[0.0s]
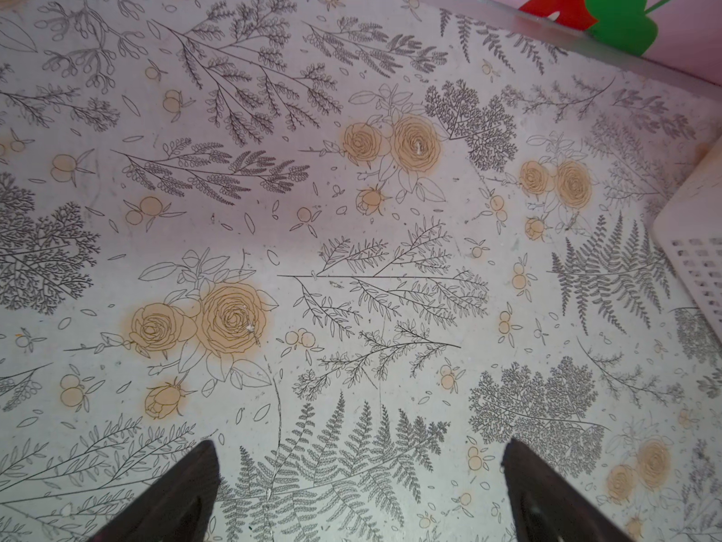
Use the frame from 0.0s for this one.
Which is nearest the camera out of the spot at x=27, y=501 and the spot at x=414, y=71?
the spot at x=27, y=501
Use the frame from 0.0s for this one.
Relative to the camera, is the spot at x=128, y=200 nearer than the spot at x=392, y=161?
yes
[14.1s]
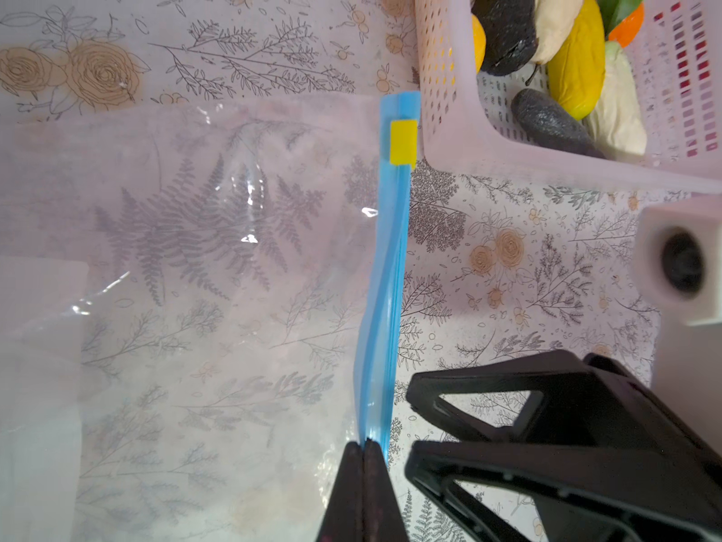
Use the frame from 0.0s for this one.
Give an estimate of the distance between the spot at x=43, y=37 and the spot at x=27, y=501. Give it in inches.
9.5 inches
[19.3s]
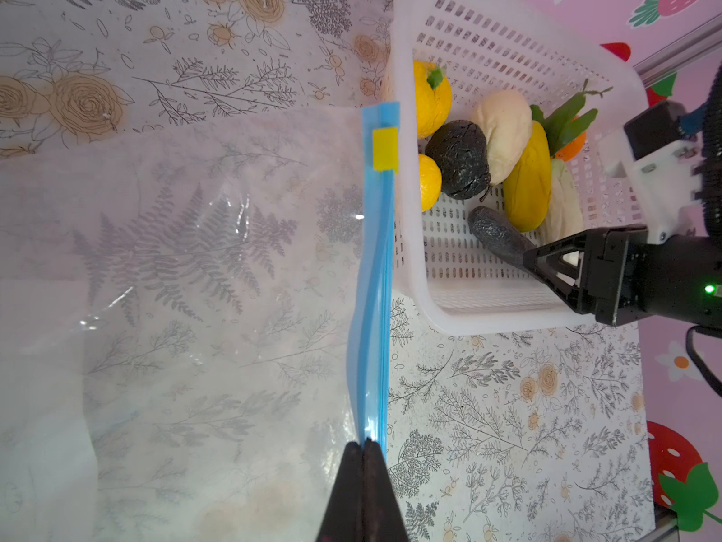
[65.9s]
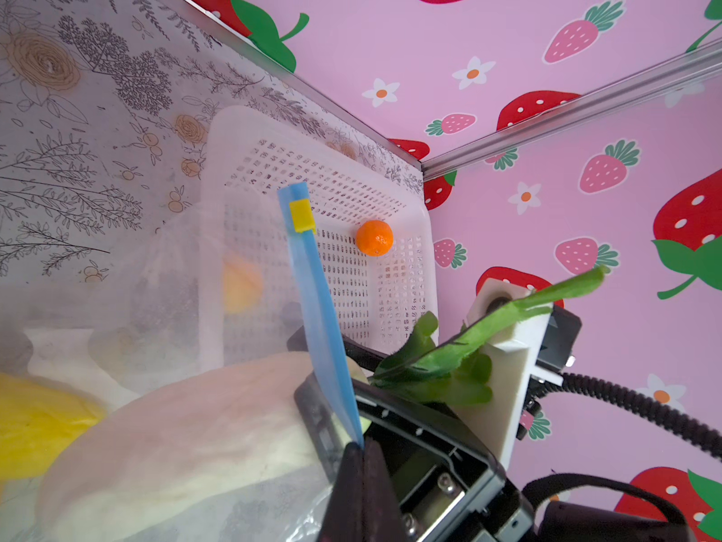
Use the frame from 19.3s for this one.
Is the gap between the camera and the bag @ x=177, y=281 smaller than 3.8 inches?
no
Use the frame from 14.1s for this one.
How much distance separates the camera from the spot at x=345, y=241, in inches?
10.3 inches
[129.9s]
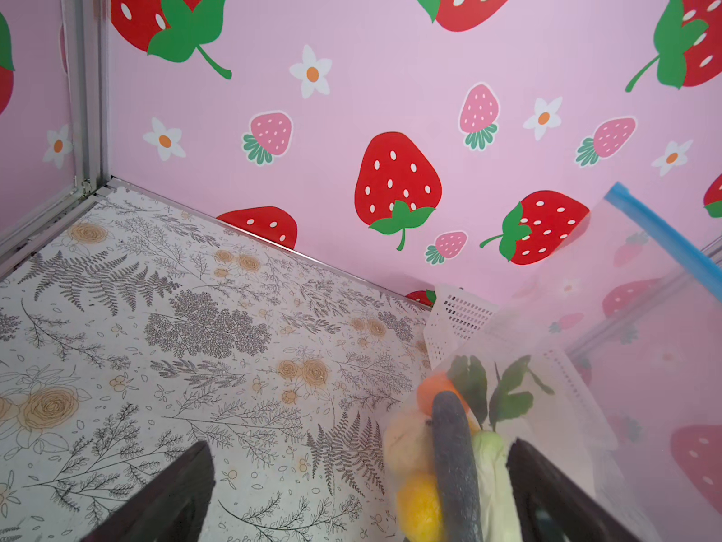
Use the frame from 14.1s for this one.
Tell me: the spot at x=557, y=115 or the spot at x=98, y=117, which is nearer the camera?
the spot at x=98, y=117
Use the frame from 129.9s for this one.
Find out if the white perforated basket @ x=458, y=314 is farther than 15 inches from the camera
yes
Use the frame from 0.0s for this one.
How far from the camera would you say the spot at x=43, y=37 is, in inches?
7.1 inches
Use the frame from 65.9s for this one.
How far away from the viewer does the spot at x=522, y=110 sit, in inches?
23.4 inches
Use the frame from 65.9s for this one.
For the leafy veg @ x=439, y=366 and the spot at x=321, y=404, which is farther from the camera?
the leafy veg @ x=439, y=366
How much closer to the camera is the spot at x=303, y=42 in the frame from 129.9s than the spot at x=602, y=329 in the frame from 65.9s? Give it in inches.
2.9 inches
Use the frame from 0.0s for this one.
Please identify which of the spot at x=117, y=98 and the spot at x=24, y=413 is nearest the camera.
the spot at x=24, y=413
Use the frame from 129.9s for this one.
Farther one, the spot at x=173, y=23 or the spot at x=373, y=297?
the spot at x=373, y=297
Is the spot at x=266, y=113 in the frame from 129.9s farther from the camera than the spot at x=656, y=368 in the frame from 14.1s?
yes
